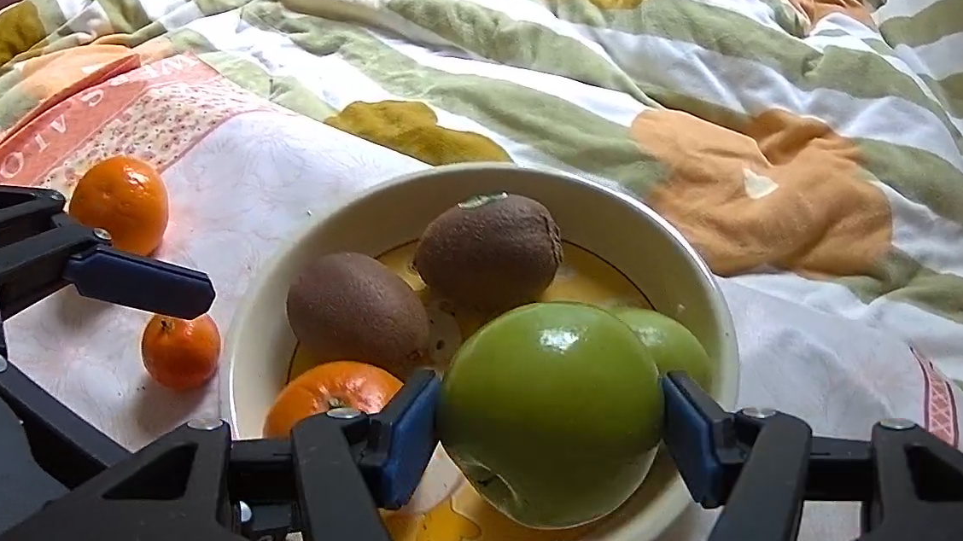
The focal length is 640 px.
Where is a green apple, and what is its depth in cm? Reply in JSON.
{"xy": [548, 407], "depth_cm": 11.9}
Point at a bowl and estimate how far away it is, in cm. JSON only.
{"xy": [392, 214], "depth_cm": 30.0}
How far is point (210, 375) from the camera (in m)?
0.260
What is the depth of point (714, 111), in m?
0.698
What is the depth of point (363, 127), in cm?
70.2
